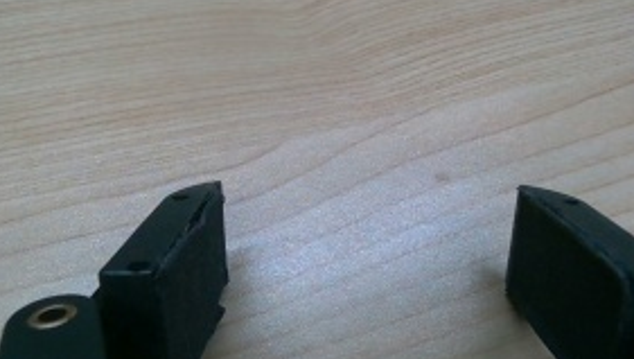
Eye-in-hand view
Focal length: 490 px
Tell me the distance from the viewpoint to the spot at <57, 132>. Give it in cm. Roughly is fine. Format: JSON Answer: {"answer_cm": 13}
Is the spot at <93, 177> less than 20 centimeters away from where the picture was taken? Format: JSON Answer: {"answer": true}
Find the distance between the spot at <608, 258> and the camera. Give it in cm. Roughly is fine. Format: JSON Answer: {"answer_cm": 6}
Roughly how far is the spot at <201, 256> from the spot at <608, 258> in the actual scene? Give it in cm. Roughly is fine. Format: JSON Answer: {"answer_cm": 6}
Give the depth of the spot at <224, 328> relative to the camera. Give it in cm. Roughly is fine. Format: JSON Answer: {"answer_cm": 10}
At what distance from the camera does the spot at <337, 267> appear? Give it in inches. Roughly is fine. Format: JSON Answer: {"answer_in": 4}
